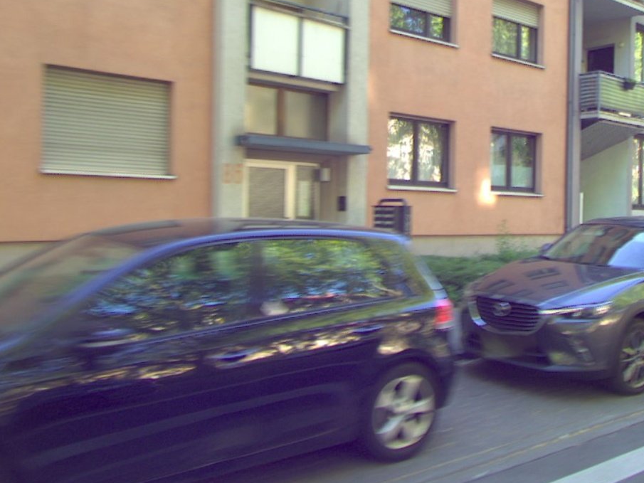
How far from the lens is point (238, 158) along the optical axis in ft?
36.5

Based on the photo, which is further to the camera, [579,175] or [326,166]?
[579,175]

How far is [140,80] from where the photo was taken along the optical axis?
10596 millimetres

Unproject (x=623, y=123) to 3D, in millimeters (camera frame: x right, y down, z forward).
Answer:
(7656, -2884, 17199)

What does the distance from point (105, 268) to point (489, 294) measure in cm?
390

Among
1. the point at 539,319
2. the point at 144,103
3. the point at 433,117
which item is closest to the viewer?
the point at 539,319

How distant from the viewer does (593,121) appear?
16.3 meters

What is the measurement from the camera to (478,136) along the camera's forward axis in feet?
47.6

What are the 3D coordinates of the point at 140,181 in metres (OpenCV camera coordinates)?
(-2.60, -0.85, 10.50)

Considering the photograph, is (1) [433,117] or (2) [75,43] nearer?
(2) [75,43]

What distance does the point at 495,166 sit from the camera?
1555cm

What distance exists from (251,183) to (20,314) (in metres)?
8.53

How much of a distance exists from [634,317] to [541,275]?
861 millimetres

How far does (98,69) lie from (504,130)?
9093 millimetres

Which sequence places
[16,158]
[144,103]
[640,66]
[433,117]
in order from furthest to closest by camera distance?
[640,66] → [433,117] → [144,103] → [16,158]

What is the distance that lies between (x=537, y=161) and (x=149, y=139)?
9.16 meters

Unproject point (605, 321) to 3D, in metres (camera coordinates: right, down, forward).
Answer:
(2.40, 0.65, 5.80)

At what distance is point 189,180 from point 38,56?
260 cm

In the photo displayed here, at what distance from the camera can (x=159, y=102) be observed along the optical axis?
10759 millimetres

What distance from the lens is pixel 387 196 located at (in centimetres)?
1191

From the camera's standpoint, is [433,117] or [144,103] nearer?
[144,103]

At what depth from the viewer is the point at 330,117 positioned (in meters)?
12.7

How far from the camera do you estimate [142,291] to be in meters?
3.58
